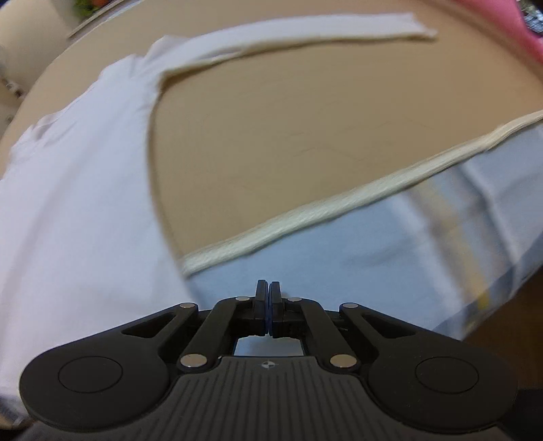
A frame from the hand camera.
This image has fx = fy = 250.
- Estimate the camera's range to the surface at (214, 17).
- 432mm
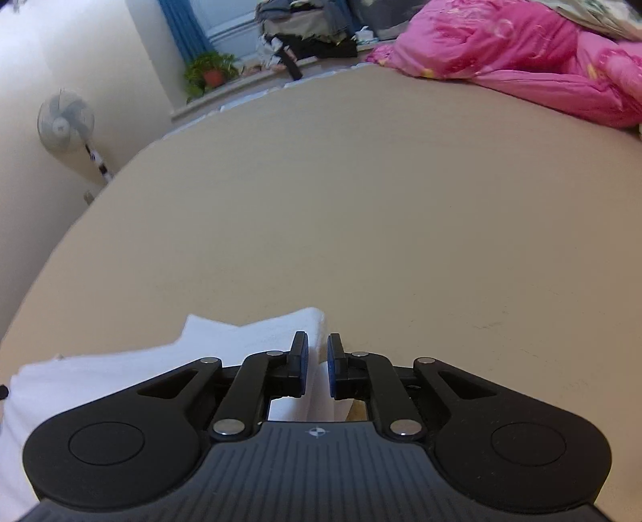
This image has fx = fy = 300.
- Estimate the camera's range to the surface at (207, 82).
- 1739mm
